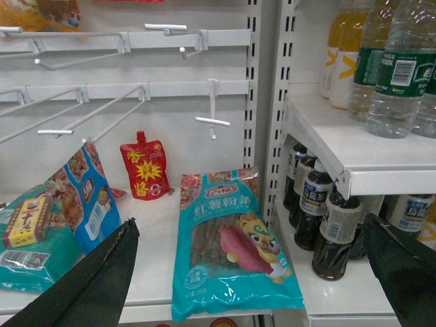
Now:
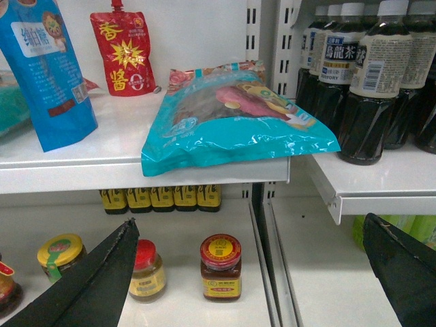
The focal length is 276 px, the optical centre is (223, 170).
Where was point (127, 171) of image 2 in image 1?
[159, 309]
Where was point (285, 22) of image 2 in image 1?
[275, 138]
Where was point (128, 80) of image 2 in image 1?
[148, 189]
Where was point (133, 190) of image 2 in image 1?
hidden
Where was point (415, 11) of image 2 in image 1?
hidden
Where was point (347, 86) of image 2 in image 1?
[320, 218]
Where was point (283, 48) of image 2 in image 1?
[274, 156]
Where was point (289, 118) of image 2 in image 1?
[272, 270]
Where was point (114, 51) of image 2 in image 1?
[138, 169]
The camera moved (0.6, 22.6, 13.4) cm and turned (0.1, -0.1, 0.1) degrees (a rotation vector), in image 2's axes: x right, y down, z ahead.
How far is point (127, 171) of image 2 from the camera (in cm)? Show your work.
Same point in image 1: (159, 309)
Lens distortion: small
Corrected for the turn = (159, 309) rotated by (-0.1, 0.1, -0.1) degrees = (160, 310)
Parallax in y = 310 − 171 = 139 px
Pixels from centre = 310 − 170 = 140 px
Depth = (focal length × move down − pixels from centre × move ahead) ÷ parallax = (276 × 22.6 − 140 × 13.4) ÷ 139 = (6237.6 − 1876) ÷ 139 = 4361.6 ÷ 139 = 31.4 cm
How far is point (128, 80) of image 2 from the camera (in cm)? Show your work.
Same point in image 1: (148, 189)
Lens distortion: small
Corrected for the turn = (148, 189) rotated by (-0.1, 0.1, -0.1) degrees = (149, 190)
Parallax in y = 190 − 80 = 110 px
Pixels from centre = 190 − 170 = 20 px
Depth = (focal length × move down − pixels from centre × move ahead) ÷ parallax = (276 × 22.6 − 20 × 13.4) ÷ 110 = (6237.6 − 268) ÷ 110 = 5969.6 ÷ 110 = 54.3 cm
